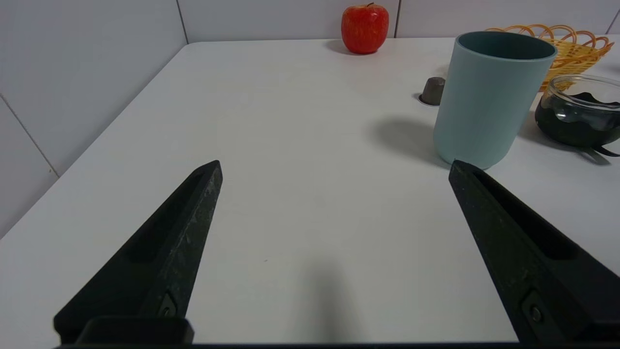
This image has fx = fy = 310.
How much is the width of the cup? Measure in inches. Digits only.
2.7
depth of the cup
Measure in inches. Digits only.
9.1
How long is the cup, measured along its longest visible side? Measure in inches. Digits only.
4.7
